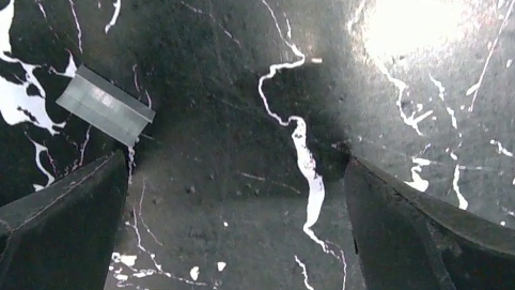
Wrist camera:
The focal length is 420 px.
the grey ribbed staple strip lateral side:
left
the grey ribbed staple strip camera distance (centimetres):
13.8
